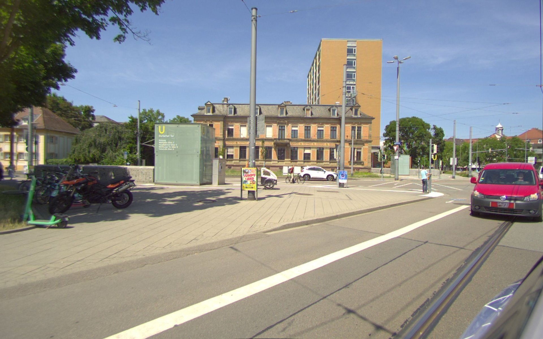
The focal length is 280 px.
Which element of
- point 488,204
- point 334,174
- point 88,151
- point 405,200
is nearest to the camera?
point 488,204

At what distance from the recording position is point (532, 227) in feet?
23.9

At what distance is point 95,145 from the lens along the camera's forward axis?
51.2 metres

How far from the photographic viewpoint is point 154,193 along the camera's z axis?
13.1 metres

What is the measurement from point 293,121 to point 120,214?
50.4m

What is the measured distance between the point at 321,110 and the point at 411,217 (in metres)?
50.5

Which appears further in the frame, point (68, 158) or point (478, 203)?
point (68, 158)

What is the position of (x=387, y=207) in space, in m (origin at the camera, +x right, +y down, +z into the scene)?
(4.61, 1.53, 10.82)

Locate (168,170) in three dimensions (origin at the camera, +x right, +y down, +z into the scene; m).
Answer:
(-6.86, 0.31, 19.37)

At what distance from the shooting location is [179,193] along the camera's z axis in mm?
13433

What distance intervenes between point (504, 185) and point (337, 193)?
6648 millimetres

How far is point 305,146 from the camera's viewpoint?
56421 millimetres

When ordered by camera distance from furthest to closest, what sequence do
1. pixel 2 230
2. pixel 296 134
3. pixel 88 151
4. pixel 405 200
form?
pixel 296 134, pixel 88 151, pixel 405 200, pixel 2 230

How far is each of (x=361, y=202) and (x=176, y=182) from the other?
42.4 feet

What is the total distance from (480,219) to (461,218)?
0.50m

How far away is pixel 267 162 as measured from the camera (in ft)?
185

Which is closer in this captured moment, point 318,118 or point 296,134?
point 318,118

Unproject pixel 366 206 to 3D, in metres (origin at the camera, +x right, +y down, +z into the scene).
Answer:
(3.59, 1.40, 10.19)

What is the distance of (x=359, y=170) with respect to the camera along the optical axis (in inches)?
2153

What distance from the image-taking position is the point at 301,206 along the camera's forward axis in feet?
30.9

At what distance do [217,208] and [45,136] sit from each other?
58985 mm

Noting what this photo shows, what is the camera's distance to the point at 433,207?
36.1 ft

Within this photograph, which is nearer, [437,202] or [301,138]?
[437,202]
